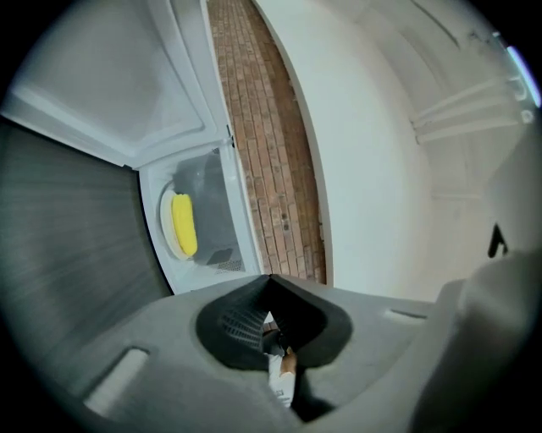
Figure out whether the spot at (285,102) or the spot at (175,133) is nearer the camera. the spot at (175,133)
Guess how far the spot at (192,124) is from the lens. 16.8 centimeters
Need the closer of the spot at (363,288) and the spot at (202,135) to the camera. the spot at (202,135)
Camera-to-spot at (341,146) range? 65.6 centimeters
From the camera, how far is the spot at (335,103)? 62.0 centimeters
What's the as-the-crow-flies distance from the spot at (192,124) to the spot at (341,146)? 78.4 centimeters
